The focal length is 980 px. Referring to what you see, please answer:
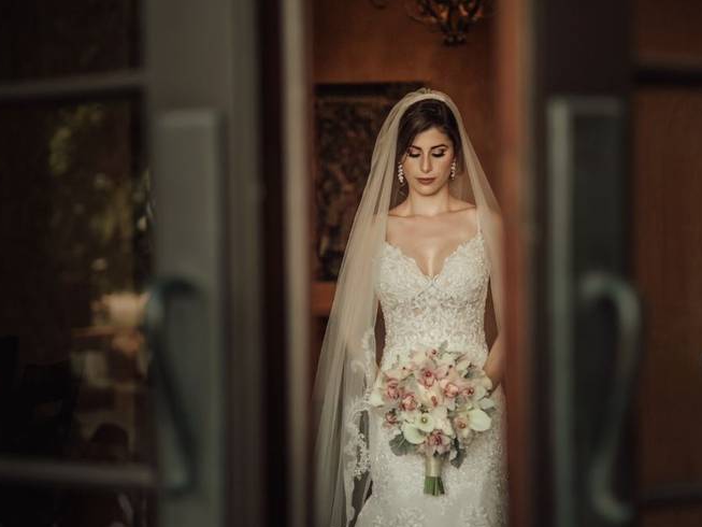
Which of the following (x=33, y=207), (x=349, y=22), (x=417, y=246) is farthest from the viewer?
(x=349, y=22)

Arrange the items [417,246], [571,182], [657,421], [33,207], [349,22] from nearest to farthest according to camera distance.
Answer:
[571,182]
[33,207]
[417,246]
[657,421]
[349,22]

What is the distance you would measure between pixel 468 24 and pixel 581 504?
3272 millimetres

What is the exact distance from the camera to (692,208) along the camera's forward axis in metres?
4.33

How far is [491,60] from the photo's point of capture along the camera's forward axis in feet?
16.8

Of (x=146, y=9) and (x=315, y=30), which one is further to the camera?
(x=315, y=30)

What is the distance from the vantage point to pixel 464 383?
312 centimetres

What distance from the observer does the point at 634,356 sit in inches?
40.8

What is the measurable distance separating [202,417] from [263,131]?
0.36 m

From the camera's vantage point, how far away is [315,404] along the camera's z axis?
3.58 meters

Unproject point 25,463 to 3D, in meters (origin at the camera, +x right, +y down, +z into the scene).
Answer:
(-0.41, 0.25, 1.28)

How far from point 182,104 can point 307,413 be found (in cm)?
42

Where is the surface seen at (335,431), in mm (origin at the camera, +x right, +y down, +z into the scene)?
(-52, 596, 3478)

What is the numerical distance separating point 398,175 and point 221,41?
235 cm

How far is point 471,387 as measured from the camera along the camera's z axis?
313 centimetres

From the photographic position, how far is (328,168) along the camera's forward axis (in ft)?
17.5

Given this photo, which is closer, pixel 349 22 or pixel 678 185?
pixel 678 185

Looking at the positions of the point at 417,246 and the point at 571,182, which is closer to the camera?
the point at 571,182

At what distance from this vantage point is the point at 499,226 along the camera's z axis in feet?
11.4

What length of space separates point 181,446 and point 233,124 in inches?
15.4

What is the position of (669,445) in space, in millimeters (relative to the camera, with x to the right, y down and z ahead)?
(1438, 825, 4346)

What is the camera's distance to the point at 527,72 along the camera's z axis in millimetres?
1142

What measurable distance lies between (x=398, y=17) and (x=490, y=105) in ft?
2.28
